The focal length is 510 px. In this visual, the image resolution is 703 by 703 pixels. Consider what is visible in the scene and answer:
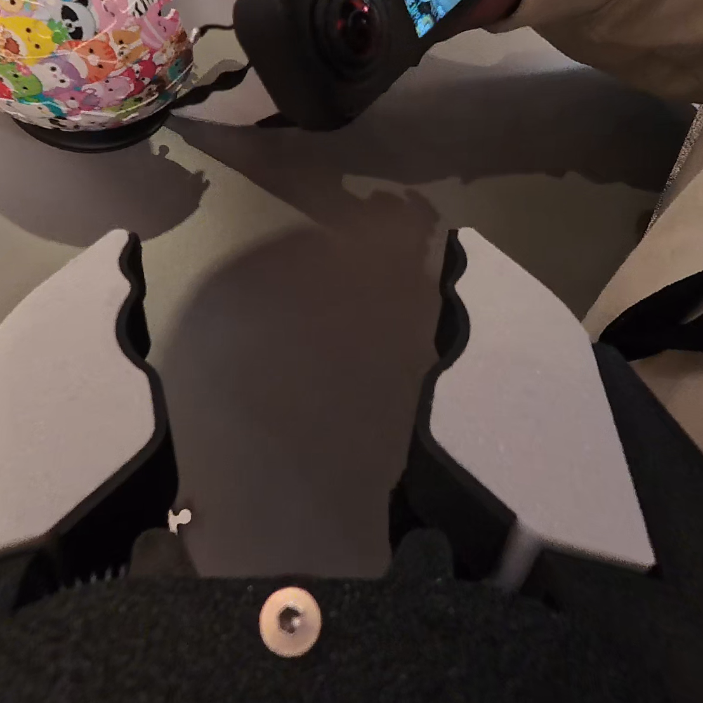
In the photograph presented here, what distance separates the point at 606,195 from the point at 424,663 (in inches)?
14.06

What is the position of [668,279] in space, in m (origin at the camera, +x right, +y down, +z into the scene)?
(0.136, -0.035, 0.236)

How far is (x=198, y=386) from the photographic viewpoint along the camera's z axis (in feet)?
0.789

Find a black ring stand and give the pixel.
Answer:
(92, 136)

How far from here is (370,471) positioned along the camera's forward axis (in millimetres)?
260

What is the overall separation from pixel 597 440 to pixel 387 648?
0.140ft

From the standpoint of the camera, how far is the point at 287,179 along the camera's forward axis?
0.896 feet

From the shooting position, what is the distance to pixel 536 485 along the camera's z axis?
72 mm

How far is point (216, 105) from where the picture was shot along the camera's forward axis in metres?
0.236

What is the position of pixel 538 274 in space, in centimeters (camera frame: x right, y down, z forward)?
(10.9, -5.0, 31.4)

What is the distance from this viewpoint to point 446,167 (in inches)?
12.14

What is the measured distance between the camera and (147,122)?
9.77 inches

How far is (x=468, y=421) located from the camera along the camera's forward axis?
7.9 cm
